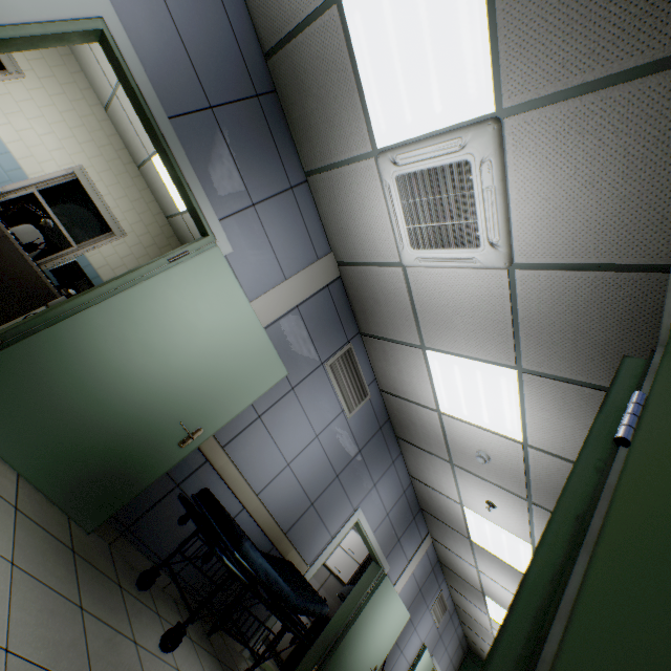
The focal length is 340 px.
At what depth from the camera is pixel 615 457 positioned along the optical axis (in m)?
0.83

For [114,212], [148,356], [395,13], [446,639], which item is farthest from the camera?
[446,639]

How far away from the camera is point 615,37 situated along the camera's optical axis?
1.56 metres

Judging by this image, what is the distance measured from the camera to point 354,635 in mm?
5391

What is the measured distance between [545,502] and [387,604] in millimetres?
3810

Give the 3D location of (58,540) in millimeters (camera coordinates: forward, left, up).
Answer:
(2166, 1790, -1323)

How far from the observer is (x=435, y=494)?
5.57 m

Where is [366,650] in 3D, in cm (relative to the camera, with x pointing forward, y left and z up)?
(561, -52, -527)

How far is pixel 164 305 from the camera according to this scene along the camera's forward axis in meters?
2.71

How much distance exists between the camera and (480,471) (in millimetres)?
4289

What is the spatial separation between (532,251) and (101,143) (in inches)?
298

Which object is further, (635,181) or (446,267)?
(446,267)

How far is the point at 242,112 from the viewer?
118 inches

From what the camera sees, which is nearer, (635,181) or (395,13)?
(635,181)

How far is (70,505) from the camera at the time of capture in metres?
2.45

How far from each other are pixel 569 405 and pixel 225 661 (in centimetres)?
409

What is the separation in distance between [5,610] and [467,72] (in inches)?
140

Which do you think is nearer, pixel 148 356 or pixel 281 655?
pixel 148 356

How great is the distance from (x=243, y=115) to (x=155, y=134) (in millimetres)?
807

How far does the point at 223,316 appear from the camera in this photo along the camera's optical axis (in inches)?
119

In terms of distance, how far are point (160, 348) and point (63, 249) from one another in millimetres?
5354

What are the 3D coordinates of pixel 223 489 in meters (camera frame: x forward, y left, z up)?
(3.50, 1.17, -1.60)

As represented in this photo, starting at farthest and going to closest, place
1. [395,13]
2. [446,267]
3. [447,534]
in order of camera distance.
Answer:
[447,534]
[446,267]
[395,13]
